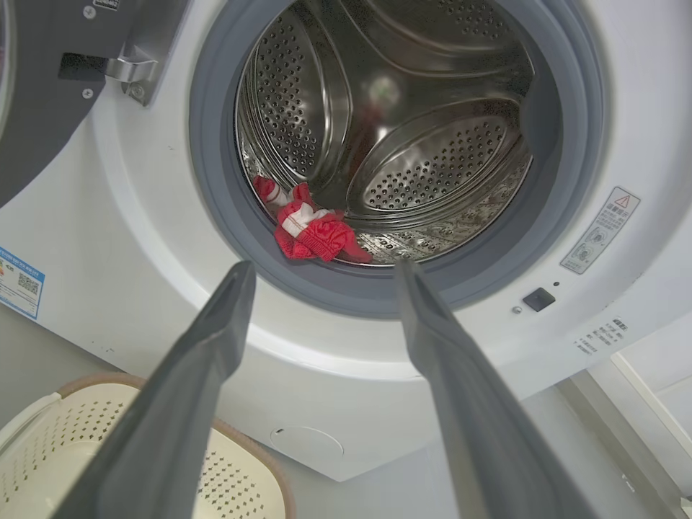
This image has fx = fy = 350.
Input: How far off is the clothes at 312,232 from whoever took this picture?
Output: Close to 39.0 cm.
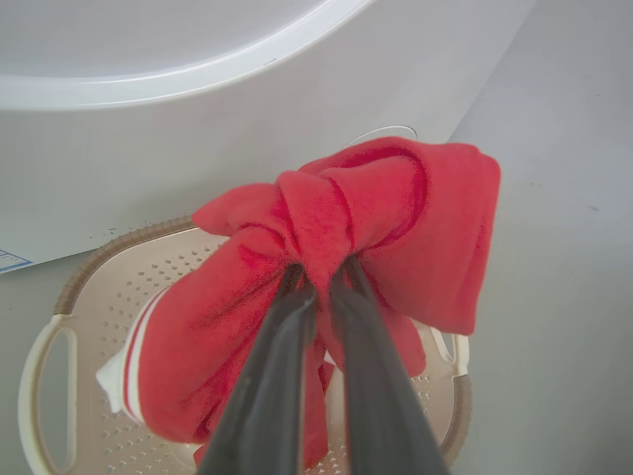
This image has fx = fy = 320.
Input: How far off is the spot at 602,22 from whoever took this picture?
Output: Close to 67.7 cm.
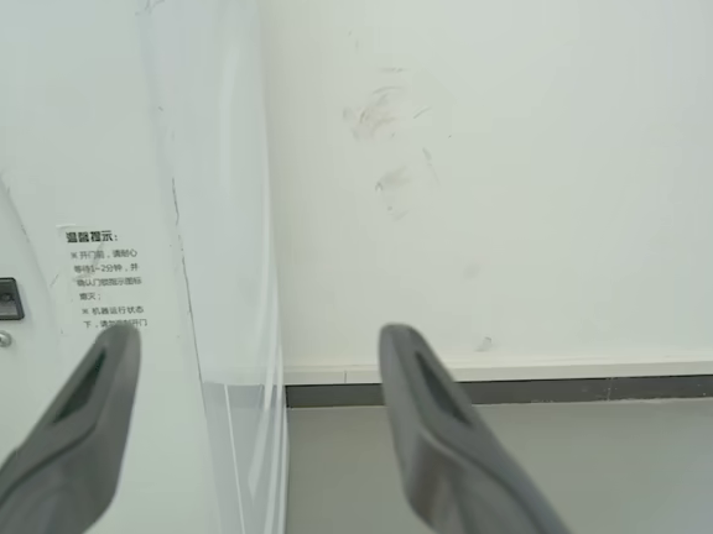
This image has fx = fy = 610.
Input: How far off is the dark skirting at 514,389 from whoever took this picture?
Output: Close to 99.4 cm.
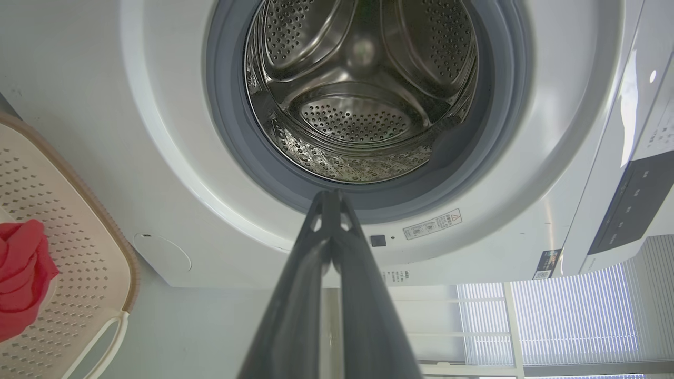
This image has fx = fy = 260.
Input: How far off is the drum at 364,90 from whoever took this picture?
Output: Close to 66.1 cm.
